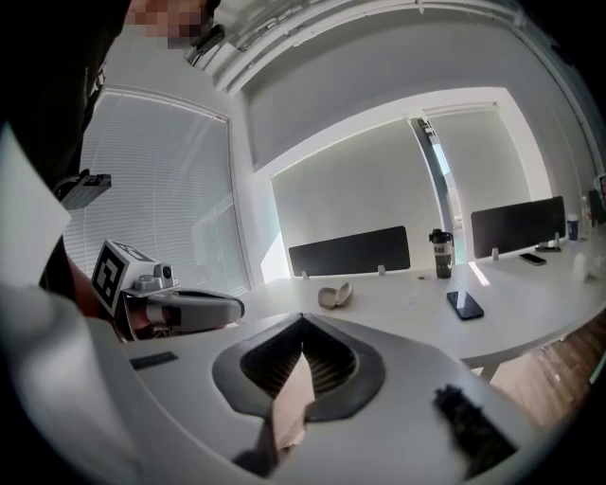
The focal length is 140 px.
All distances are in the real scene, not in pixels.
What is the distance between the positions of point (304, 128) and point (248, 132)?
0.746 m

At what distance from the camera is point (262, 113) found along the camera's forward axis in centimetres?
122.5

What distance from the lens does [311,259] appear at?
101.4 cm

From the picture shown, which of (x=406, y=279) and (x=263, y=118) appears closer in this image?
(x=406, y=279)

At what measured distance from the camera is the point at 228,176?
1.073 m

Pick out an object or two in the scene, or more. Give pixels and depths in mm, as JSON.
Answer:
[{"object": "case", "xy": [333, 296], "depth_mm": 625}]

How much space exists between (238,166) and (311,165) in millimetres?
673

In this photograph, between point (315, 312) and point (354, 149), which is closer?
point (315, 312)

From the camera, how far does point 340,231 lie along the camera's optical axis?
1.074 meters

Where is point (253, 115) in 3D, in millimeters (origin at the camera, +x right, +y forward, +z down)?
(-607, 1298, -1496)

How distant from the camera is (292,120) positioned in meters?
1.051

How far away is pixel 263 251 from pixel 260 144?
3.565 ft

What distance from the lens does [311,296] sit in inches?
28.58

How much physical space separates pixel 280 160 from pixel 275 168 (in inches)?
4.83

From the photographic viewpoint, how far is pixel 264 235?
128.3cm

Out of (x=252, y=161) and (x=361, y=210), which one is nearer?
(x=361, y=210)

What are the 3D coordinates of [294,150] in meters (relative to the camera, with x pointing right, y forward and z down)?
(-0.090, 1.064, -0.763)

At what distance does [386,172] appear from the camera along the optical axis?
2.802ft
